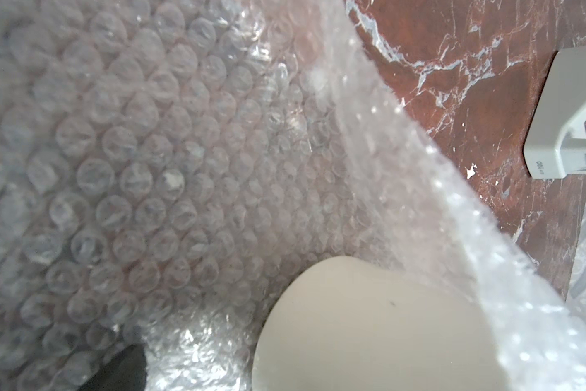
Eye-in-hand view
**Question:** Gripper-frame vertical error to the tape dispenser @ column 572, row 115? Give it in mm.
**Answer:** Move the gripper 39 mm up.

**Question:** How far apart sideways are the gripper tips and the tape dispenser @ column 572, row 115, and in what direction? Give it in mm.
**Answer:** For the tape dispenser @ column 572, row 115: 261 mm right.

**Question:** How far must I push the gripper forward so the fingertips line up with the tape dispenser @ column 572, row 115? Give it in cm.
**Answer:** The tape dispenser @ column 572, row 115: 18.7 cm.

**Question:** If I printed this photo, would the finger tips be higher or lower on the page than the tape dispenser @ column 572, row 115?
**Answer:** The finger tips are lower in the photo.

